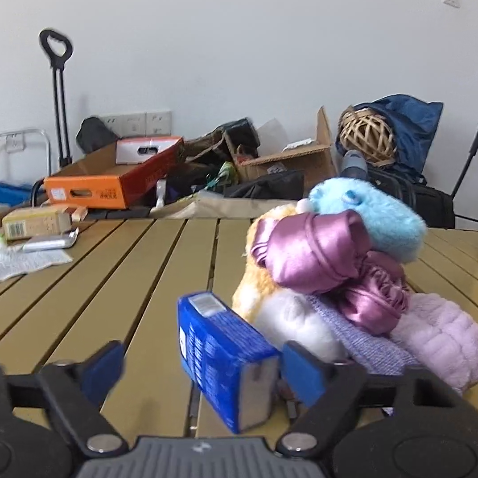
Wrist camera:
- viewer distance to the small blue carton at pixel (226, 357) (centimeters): 15.4
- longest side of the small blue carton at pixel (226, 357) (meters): 0.083
